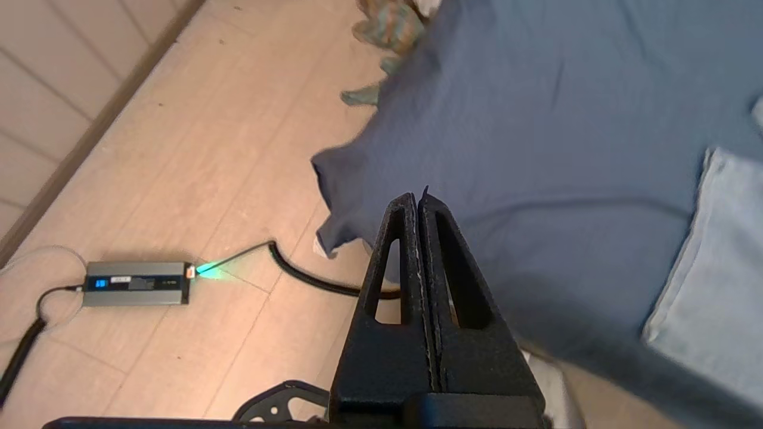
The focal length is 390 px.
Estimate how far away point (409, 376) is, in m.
0.073
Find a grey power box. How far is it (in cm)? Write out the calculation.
Location: (123, 283)
Endpoints: (84, 283), (189, 283)
Size in the image = 189 - 84 = 105 px
Actual size ≈ 26.3 cm
Distance from the camera = focal length * actual size / size in the image = 390 * 26.3 / 105 = 97.7 cm
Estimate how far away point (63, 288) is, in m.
1.077
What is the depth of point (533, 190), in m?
0.492
